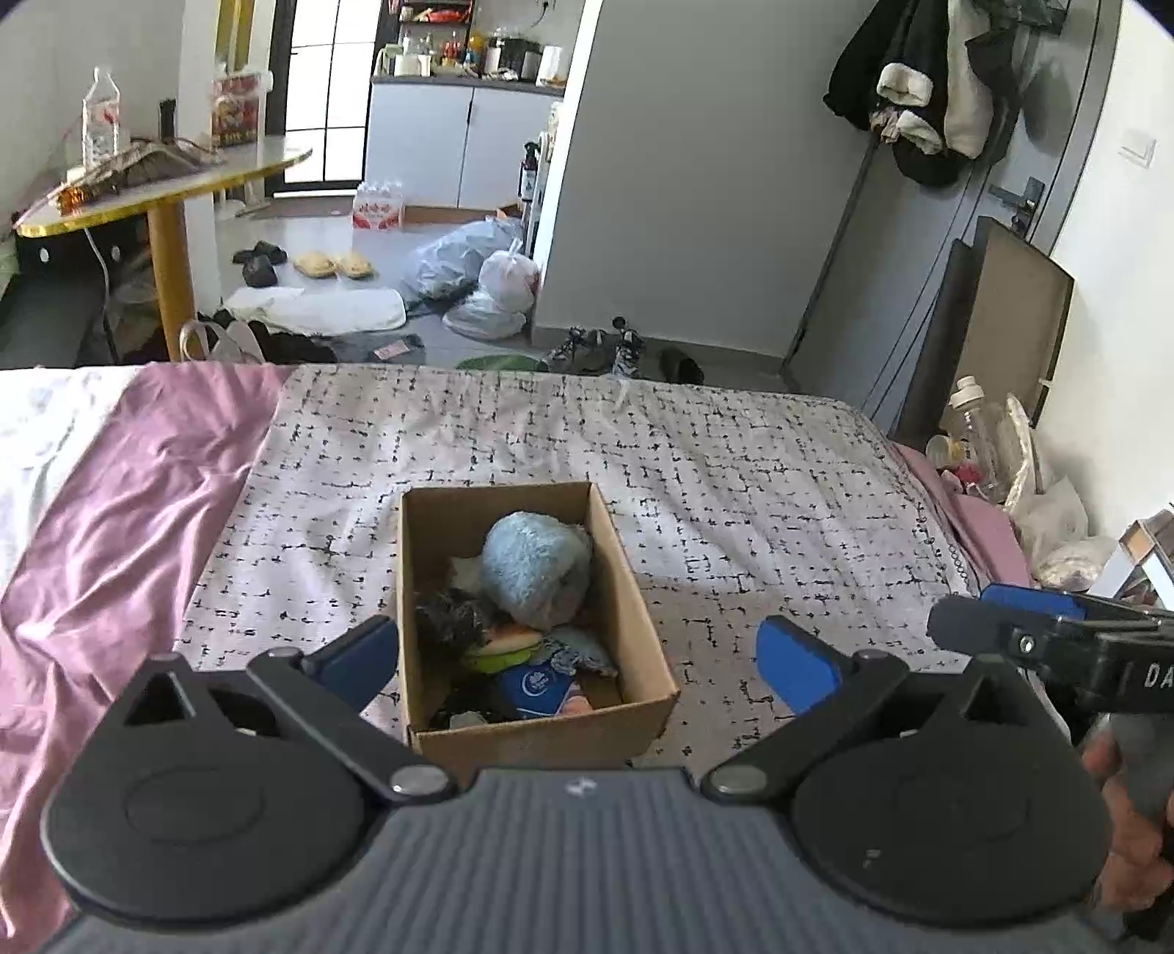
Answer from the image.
the fluffy light-blue plush at (x=536, y=561) aperture needed = 0.09 meters
the patterned bedspread at (x=752, y=508) depth from viewpoint = 0.63 meters
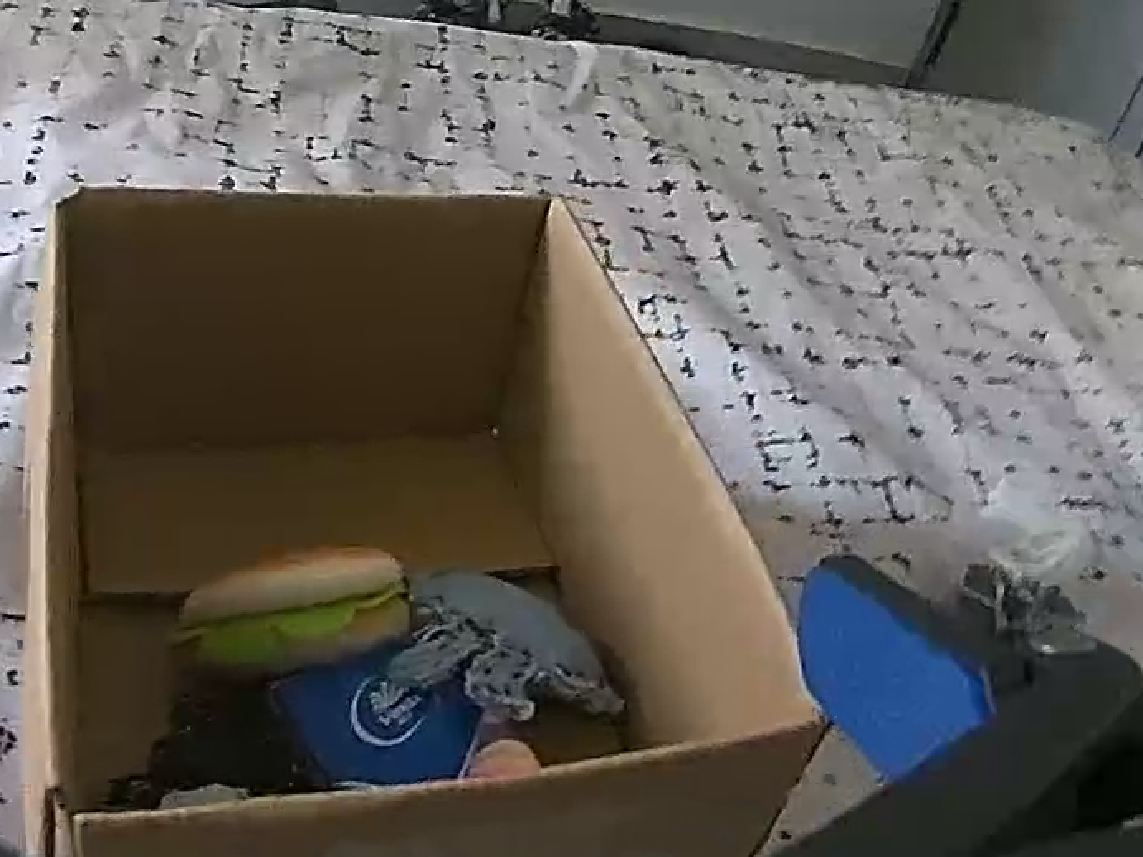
the plush hamburger at (x=318, y=604) aperture needed = 0.03 meters
the cardboard box at (x=429, y=381) depth from viewpoint = 0.42 meters
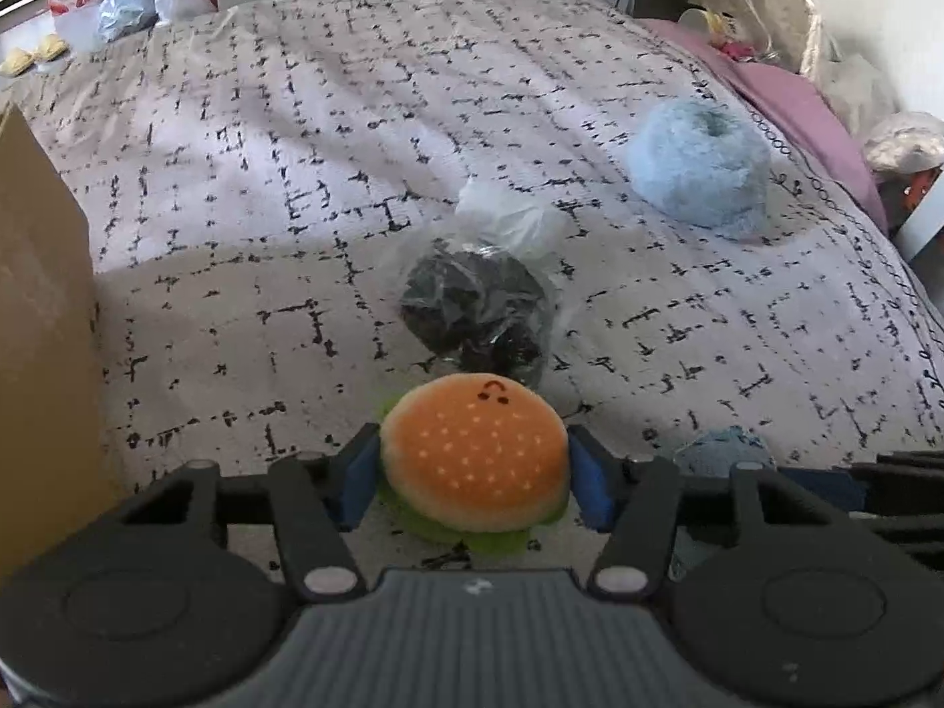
the orange plush hamburger at (x=474, y=447) aperture needed = 0.05 meters
the orange plush hamburger at (x=474, y=447) depth from viewpoint = 0.13 meters
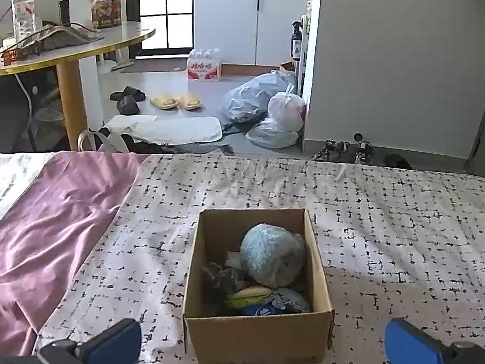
the fuzzy blue-grey ball at (x=273, y=252) aperture needed = 0.09 meters
the purple sheet at (x=4, y=295) depth from viewpoint = 0.48 meters
